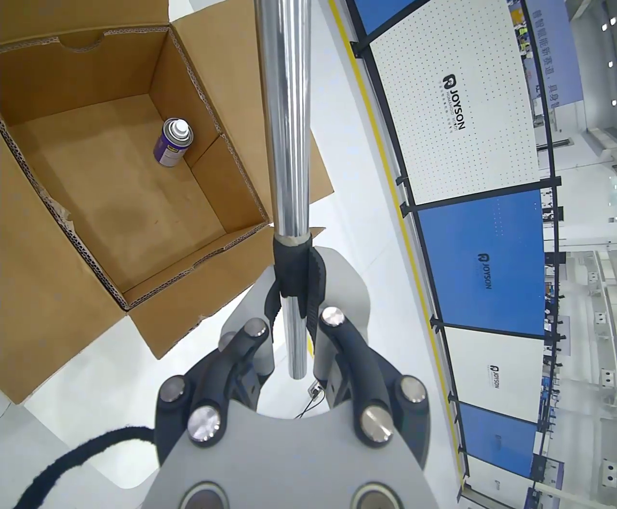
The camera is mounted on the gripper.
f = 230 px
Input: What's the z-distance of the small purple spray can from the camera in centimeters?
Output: 34.6cm
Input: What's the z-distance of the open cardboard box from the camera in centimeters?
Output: 21.9cm
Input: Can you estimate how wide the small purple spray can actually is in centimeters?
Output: 4.5cm
